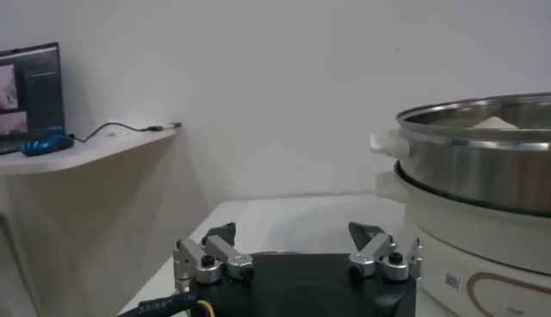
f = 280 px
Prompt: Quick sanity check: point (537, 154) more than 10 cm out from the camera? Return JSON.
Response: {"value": true}

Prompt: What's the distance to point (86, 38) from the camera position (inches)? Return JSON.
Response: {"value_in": 28.4}

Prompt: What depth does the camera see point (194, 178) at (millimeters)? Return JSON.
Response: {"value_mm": 762}

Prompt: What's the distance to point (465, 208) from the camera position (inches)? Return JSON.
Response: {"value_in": 10.3}

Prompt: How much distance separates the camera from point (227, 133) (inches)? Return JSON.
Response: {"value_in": 28.1}

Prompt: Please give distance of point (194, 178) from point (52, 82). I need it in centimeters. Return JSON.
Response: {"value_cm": 45.1}

